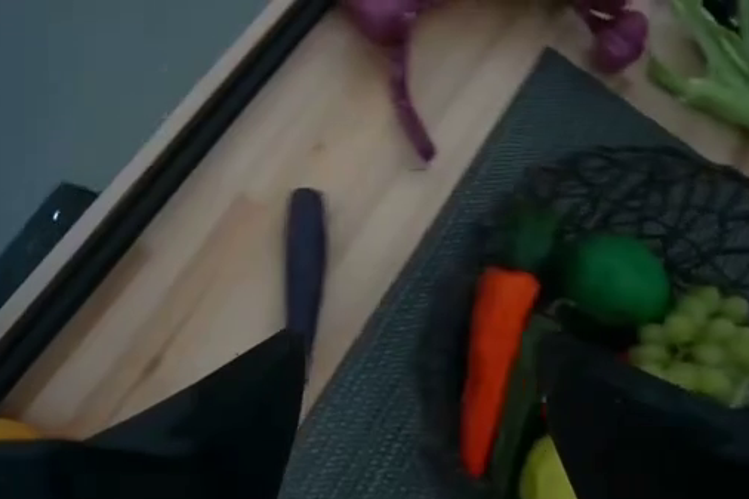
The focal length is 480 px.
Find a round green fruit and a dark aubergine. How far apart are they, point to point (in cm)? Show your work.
Round green fruit: pixel (617, 277), depth ≈ 33.2 cm
Dark aubergine: pixel (304, 258), depth ≈ 33.7 cm
Offset across the image ≈ 21.9 cm
Depth offset = 33.7 − 33.2 = 0.5 cm
Distance = √(offset across the image² + depth offset²) = √(21.9² + 0.5²) = 21.9 cm
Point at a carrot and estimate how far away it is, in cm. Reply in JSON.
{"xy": [495, 356], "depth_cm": 32.6}
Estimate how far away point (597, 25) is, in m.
0.42
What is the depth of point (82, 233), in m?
0.33
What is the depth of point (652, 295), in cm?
33.3
